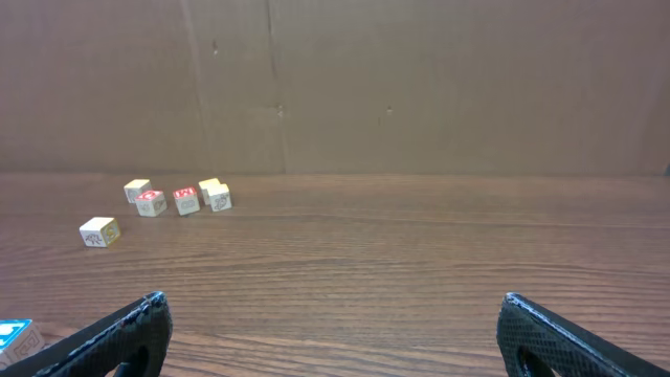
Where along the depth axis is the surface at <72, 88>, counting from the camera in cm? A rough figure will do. 64 cm.
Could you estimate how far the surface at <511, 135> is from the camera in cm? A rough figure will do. 57 cm.
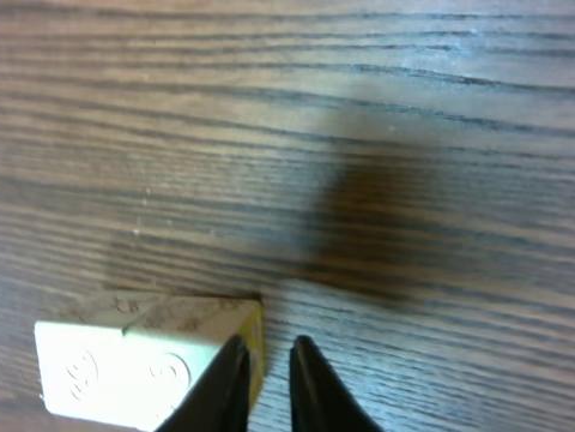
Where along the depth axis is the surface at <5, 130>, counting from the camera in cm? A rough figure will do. 14 cm.
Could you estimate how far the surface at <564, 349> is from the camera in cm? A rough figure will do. 11 cm.
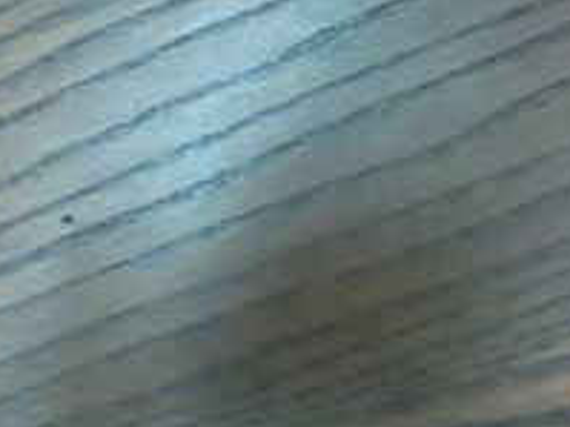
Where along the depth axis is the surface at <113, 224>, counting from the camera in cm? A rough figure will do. 20 cm.
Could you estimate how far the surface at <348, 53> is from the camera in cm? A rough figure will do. 20 cm.
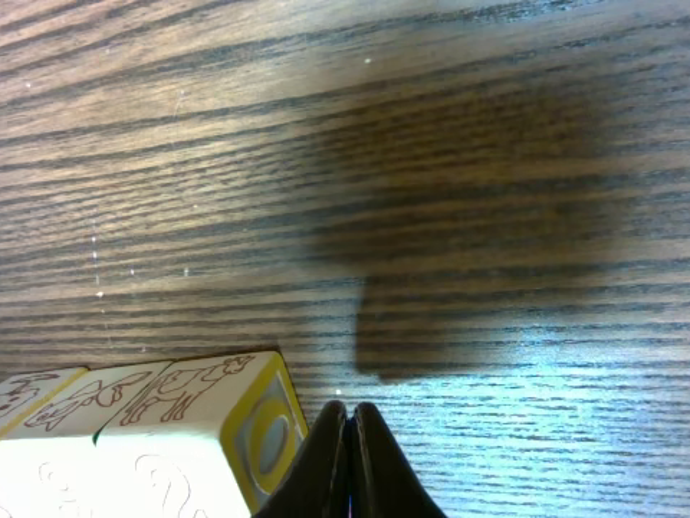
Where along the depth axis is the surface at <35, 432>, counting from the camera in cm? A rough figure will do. 10 cm.
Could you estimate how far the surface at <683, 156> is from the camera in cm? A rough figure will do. 8 cm.
